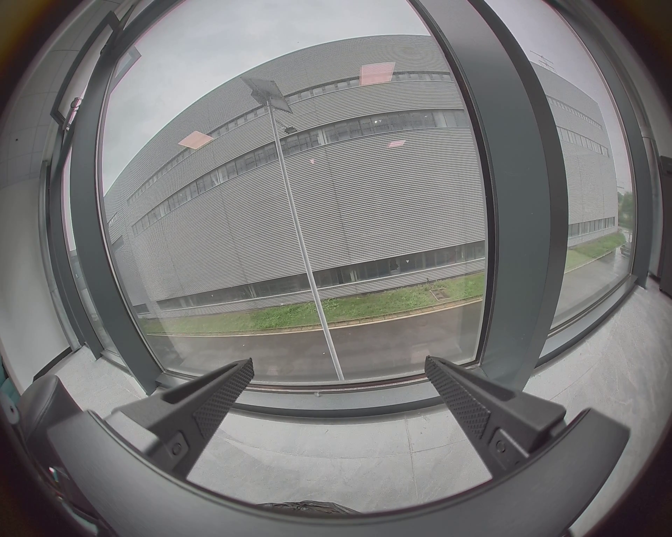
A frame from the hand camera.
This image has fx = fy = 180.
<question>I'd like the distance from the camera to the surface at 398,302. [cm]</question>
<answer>Its depth is about 41.8 centimeters.</answer>
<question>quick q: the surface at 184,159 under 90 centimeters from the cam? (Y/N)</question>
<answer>Y</answer>
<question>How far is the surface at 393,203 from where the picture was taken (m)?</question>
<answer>0.356 meters or so.</answer>
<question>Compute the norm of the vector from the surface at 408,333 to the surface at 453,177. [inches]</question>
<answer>About 15.2 inches.</answer>
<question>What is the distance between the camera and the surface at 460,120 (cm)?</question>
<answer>About 27.9 centimeters.</answer>
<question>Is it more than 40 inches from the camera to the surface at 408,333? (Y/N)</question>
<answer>N</answer>
